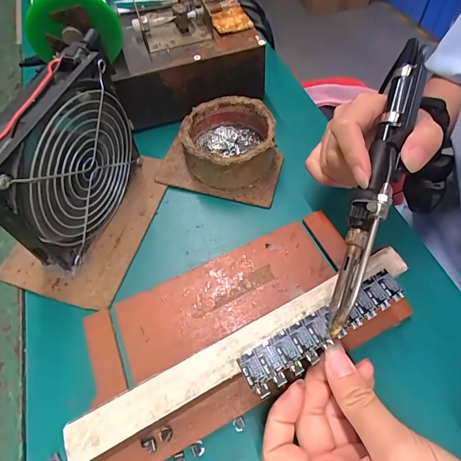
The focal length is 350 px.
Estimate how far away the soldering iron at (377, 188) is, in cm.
21.9
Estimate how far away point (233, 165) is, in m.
0.30
